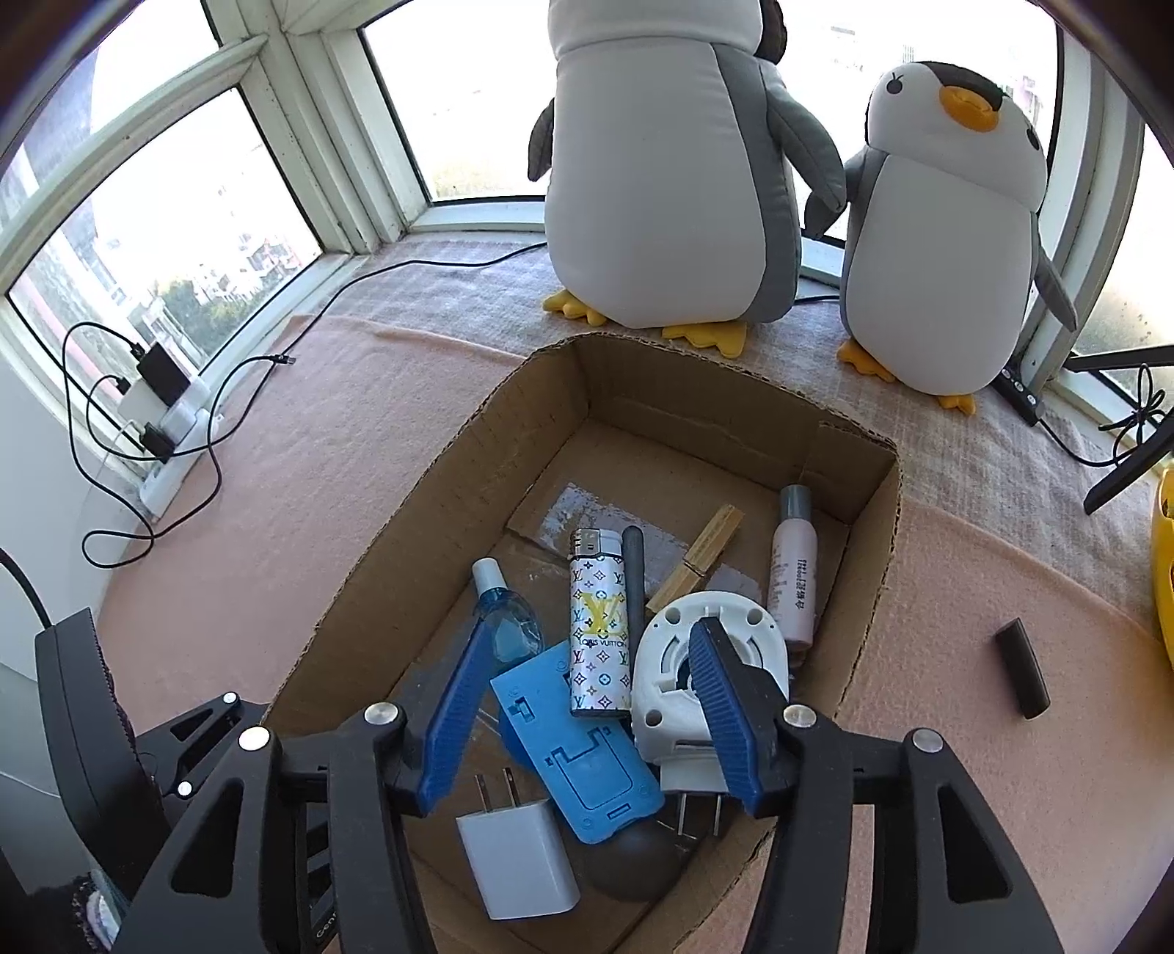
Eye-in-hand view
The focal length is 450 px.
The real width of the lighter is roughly 0.02m.
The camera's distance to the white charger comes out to 0.13m.
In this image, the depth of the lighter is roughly 0.17m.
